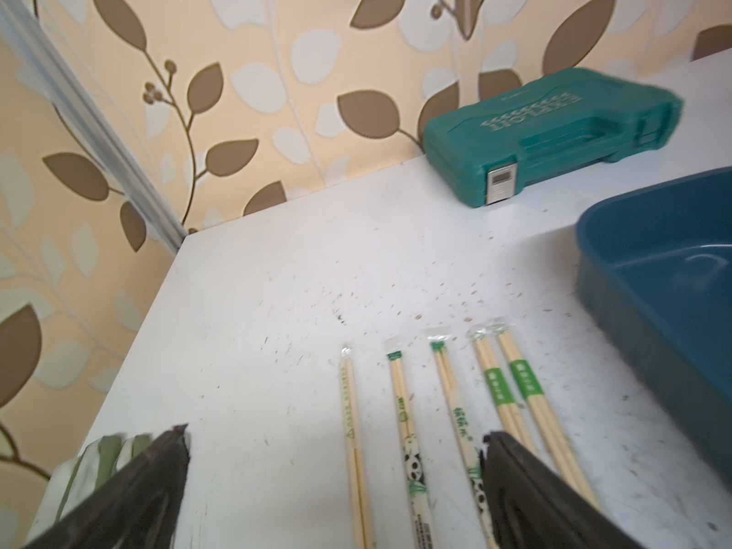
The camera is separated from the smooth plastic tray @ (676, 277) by 248 mm.
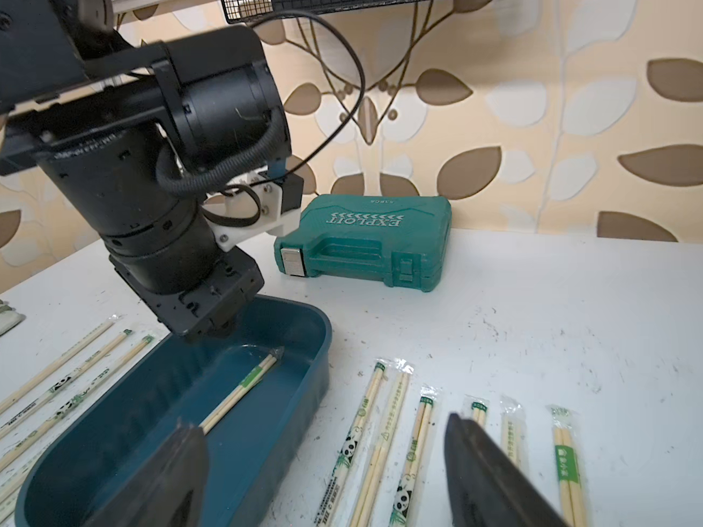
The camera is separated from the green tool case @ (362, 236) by 515 mm.
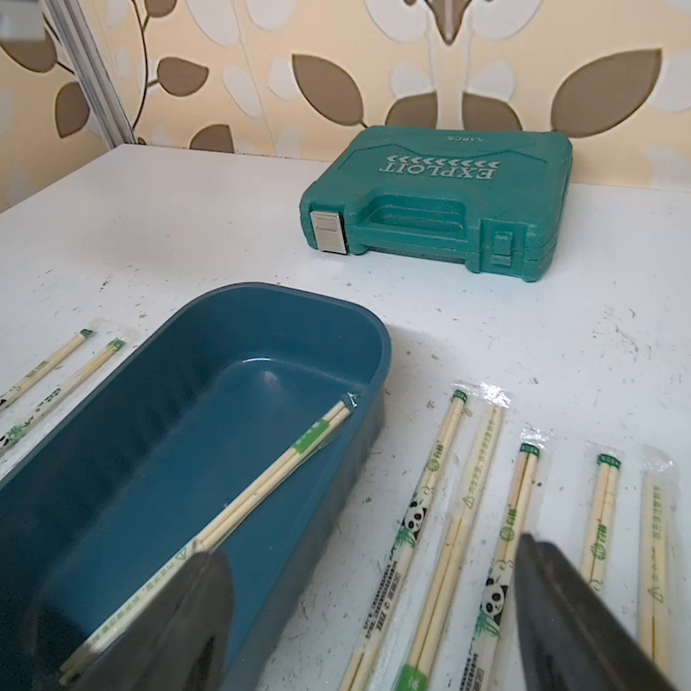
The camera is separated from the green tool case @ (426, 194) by 452 mm.
